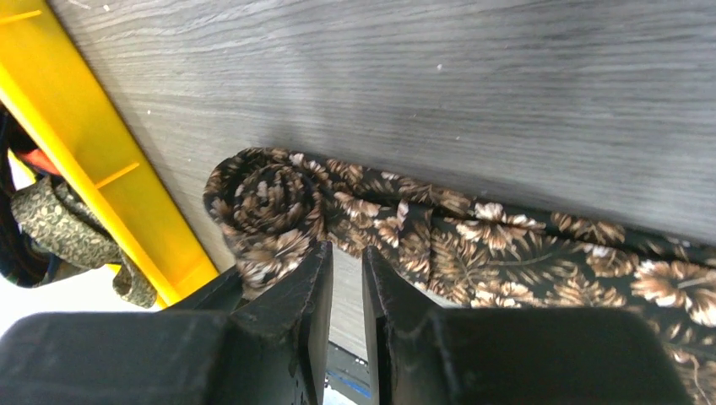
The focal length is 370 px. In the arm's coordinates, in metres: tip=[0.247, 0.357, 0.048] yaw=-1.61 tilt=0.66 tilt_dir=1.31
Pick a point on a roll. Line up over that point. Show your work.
Roll: pixel (270, 202)
Spot straight below the gripper: (378, 219)
Error right in the image ≈ -0.048 m
Error up in the image ≈ -0.002 m
Image right, in the arm's axes = (cos(yaw), sin(yaw)) = (cos(-1.61), sin(-1.61)) = (-0.039, -0.999)
Image up, in the arm's axes = (-sin(yaw), cos(yaw)) = (0.999, -0.039)
Move = error right × image right + error up × image up = -0.048 × (-0.039, -0.999) + (-0.002) × (0.999, -0.039) = (0.000, 0.048) m
New position = tip + move = (0.247, 0.357) + (0.000, 0.048) = (0.247, 0.405) m
Length of the move = √(0.000² + 0.048²) = 0.048 m
Already lined up (within 0.02 m)? 0.048 ≥ 0.02, so no
